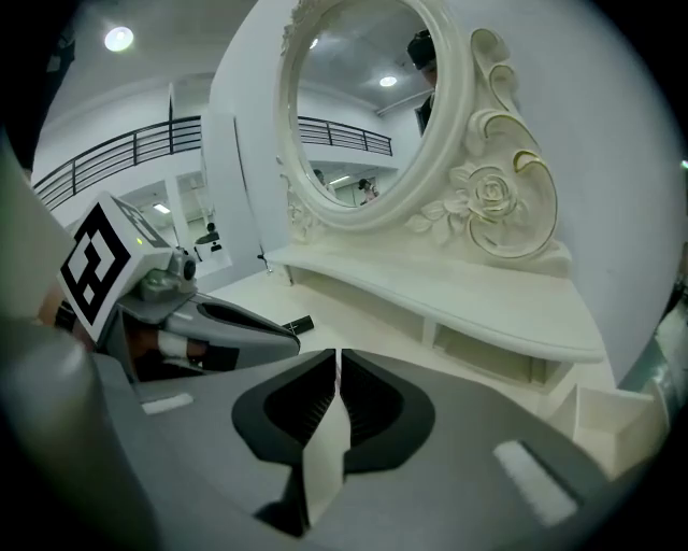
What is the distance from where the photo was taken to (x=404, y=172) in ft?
0.701

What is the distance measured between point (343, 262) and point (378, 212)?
0.112m

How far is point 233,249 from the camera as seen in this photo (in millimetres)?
1045

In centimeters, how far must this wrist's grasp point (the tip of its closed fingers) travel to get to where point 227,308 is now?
10.3

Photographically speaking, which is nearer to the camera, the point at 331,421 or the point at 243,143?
the point at 331,421

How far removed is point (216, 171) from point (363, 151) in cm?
543.2

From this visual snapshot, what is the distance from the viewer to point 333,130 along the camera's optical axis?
158.63 inches

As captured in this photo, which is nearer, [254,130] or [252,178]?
[254,130]

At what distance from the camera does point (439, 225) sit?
217 mm

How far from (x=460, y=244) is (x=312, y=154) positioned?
4.951 m

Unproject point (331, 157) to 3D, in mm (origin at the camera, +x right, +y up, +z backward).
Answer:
(-268, 3314, -4176)

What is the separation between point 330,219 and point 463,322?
0.346m

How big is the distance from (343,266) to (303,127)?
5242 millimetres

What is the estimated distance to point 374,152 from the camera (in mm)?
4688

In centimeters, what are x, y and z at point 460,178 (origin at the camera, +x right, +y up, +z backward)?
(15.7, 12.2, -16.7)

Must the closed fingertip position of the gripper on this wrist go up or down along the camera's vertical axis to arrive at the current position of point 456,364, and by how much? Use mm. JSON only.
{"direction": "down", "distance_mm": 60}

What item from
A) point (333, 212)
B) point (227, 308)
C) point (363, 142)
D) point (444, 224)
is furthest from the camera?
point (363, 142)

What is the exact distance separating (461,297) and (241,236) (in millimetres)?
1281

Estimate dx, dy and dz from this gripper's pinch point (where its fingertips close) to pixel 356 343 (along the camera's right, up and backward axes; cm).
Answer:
(3.0, -5.5, -12.4)

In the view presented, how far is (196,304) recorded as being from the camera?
106 mm

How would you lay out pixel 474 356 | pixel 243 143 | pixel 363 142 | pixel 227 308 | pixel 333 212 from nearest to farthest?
pixel 227 308, pixel 474 356, pixel 333 212, pixel 243 143, pixel 363 142

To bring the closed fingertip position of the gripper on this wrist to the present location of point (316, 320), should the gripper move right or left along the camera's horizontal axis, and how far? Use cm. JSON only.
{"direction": "left", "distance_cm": 4.0}

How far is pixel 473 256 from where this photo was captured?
0.193m

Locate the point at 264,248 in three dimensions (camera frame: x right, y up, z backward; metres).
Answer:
(-0.539, 0.165, -1.088)

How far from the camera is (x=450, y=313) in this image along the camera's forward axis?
12.3 centimetres

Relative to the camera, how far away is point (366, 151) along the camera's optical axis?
4.783 metres

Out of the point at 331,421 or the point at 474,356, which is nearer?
the point at 331,421
